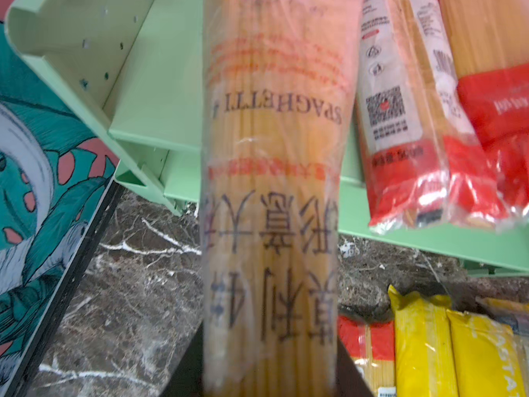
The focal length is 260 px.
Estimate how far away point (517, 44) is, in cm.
19.5
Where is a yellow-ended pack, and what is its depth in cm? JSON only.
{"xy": [425, 371], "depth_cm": 35.6}
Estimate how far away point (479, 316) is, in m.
0.369
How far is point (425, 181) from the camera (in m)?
0.155
